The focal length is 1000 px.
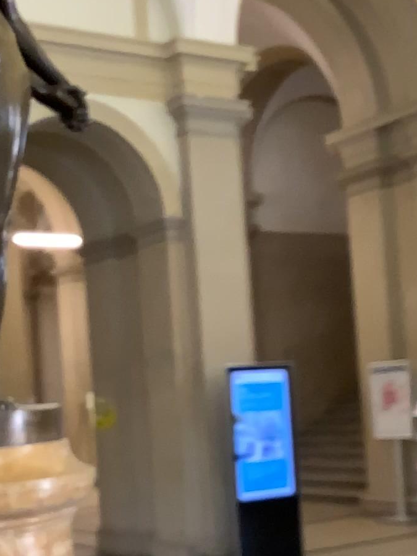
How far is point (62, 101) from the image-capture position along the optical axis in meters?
1.76

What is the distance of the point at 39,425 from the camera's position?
58.9 inches

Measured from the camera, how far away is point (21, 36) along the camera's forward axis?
65.5 inches

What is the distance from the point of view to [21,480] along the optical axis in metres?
1.42
